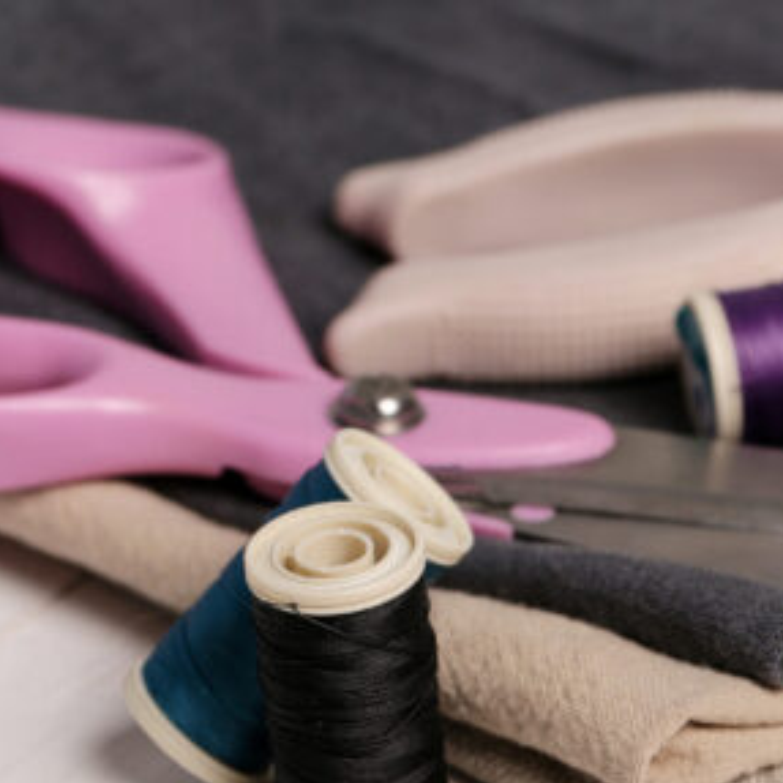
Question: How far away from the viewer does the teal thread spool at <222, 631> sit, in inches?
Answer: approx. 16.6 in

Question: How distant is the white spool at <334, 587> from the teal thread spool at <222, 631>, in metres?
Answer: approx. 0.037 m

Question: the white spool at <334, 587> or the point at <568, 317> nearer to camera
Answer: the white spool at <334, 587>

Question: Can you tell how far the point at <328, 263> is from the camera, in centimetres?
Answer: approx. 53.7 cm

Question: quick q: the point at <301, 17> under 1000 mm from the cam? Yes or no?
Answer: yes

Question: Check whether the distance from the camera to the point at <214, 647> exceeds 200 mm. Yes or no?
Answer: yes

